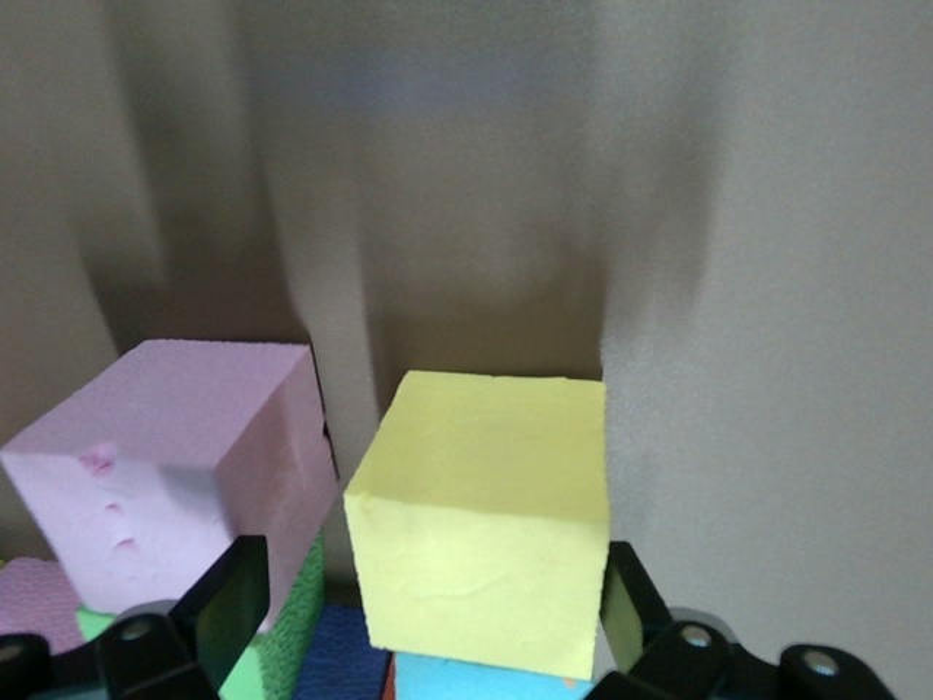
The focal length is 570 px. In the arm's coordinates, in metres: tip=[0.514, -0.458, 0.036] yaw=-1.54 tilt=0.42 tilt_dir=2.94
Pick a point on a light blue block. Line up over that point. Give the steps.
Light blue block: at (423, 677)
Going straight down, the gripper lands at: (435, 569)
Error right in the image ≈ -0.003 m
Error up in the image ≈ -0.028 m
Image right, in the arm's axes = (cos(yaw), sin(yaw)) = (cos(-1.54), sin(-1.54)) = (0.031, -1.000)
Image up, in the arm's axes = (-sin(yaw), cos(yaw)) = (1.000, 0.031)
Move = error right * image right + error up * image up = -0.003 * (0.031, -1.000) + (-0.028) * (1.000, 0.031) = (-0.028, 0.002) m
Target = tip + move = (0.514, -0.458) + (-0.028, 0.002) = (0.486, -0.456) m
Distance to move = sqrt((-0.028)^2 + 0.002^2) = 0.028 m
Already lined up (within 0.02 m)? 0.028 >= 0.02, so no
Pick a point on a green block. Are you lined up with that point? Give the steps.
Green block: at (264, 674)
Going straight down, the gripper lands at: (435, 569)
Error right in the image ≈ -0.055 m
Error up in the image ≈ -0.040 m
Image right, in the arm's axes = (cos(yaw), sin(yaw)) = (cos(-1.54), sin(-1.54)) = (0.031, -1.000)
Image up, in the arm's axes = (-sin(yaw), cos(yaw)) = (1.000, 0.031)
Move = error right * image right + error up * image up = -0.055 * (0.031, -1.000) + (-0.040) * (1.000, 0.031) = (-0.042, 0.054) m
Target = tip + move = (0.514, -0.458) + (-0.042, 0.054) = (0.472, -0.404) m
Distance to move = sqrt((-0.042)^2 + 0.054^2) = 0.068 m
Lined up (within 0.02 m)? 0.068 >= 0.02, so no
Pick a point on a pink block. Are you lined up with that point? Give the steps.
Pink block: at (193, 448)
Going straight down, the gripper lands at: (435, 569)
Error right in the image ≈ -0.058 m
Error up in the image ≈ 0.047 m
Image right, in the arm's axes = (cos(yaw), sin(yaw)) = (cos(-1.54), sin(-1.54)) = (0.031, -1.000)
Image up, in the arm's axes = (-sin(yaw), cos(yaw)) = (1.000, 0.031)
Move = error right * image right + error up * image up = -0.058 * (0.031, -1.000) + 0.047 * (1.000, 0.031) = (0.045, 0.059) m
Target = tip + move = (0.514, -0.458) + (0.045, 0.059) = (0.559, -0.399) m
Distance to move = sqrt(0.045^2 + 0.059^2) = 0.074 m
Lined up (within 0.02 m)? 0.074 >= 0.02, so no
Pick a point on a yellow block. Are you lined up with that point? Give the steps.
Yellow block: at (477, 502)
Going straight down, the gripper lands at: (435, 569)
Error right in the image ≈ 0.014 m
Error up in the image ≈ 0.042 m
Image right, in the arm's axes = (cos(yaw), sin(yaw)) = (cos(-1.54), sin(-1.54)) = (0.031, -1.000)
Image up, in the arm's axes = (-sin(yaw), cos(yaw)) = (1.000, 0.031)
Move = error right * image right + error up * image up = 0.014 * (0.031, -1.000) + 0.042 * (1.000, 0.031) = (0.042, -0.013) m
Target = tip + move = (0.514, -0.458) + (0.042, -0.013) = (0.556, -0.471) m
Distance to move = sqrt(0.042^2 + (-0.013)^2) = 0.044 m
Lined up (within 0.02 m)? 0.044 >= 0.02, so no
